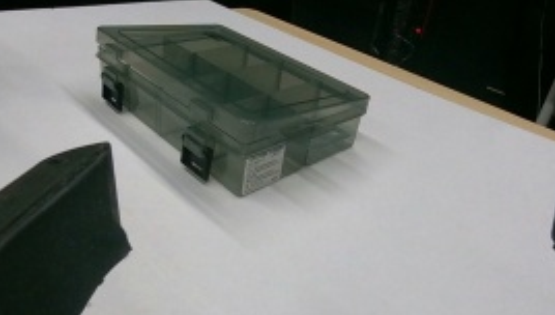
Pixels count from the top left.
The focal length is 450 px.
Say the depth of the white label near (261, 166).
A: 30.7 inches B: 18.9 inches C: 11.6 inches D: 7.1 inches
C: 11.6 inches

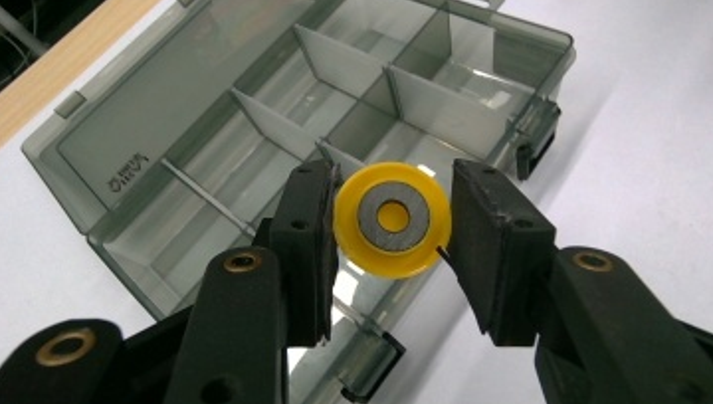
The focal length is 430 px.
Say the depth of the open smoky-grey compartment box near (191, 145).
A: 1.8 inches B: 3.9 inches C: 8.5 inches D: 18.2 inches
C: 8.5 inches

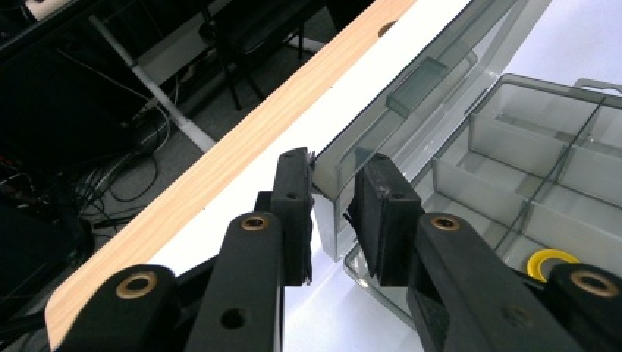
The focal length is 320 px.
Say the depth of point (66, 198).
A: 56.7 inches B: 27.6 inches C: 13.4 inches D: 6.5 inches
A: 56.7 inches

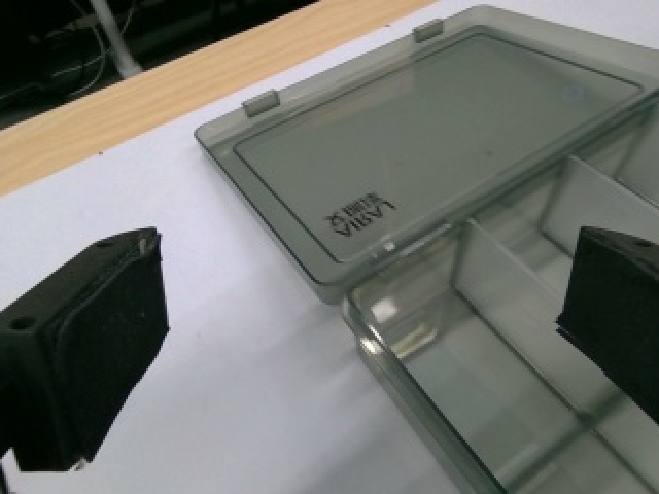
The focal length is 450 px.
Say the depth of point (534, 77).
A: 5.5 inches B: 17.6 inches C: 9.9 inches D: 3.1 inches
C: 9.9 inches

